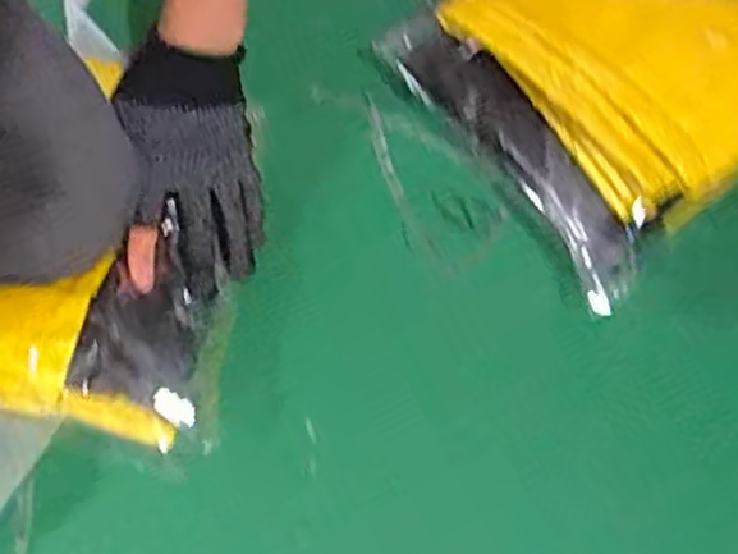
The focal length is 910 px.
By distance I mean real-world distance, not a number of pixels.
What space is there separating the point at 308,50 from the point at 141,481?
0.347 meters

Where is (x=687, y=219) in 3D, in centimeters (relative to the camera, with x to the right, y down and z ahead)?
(22.8, -4.3, 67.5)

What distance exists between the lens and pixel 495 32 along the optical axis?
0.651 metres

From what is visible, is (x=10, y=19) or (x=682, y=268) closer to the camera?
(x=10, y=19)

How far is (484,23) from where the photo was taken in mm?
654

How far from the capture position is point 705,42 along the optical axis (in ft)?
2.272

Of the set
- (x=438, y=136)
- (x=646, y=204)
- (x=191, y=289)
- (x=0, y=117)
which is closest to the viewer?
(x=0, y=117)

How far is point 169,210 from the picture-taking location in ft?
1.826

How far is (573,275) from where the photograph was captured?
65.9cm

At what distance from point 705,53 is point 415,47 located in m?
0.216

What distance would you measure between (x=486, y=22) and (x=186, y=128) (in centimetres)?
24.0

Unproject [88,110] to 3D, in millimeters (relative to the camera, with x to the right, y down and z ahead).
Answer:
(-156, -92, 488)

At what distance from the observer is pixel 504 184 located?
674 mm

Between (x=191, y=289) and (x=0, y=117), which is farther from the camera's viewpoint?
(x=191, y=289)

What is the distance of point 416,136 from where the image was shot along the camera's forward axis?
27.42 inches

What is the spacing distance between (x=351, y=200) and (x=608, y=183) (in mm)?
183

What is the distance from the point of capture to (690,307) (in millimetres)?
697

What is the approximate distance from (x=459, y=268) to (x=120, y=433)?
0.268 m

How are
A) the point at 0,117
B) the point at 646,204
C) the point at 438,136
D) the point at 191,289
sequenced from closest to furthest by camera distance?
the point at 0,117, the point at 191,289, the point at 646,204, the point at 438,136

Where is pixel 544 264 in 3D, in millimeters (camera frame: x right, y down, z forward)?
(125, -11, 670)

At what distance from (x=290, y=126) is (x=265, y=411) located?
222 mm

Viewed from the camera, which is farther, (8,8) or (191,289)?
(191,289)

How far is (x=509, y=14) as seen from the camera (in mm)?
658
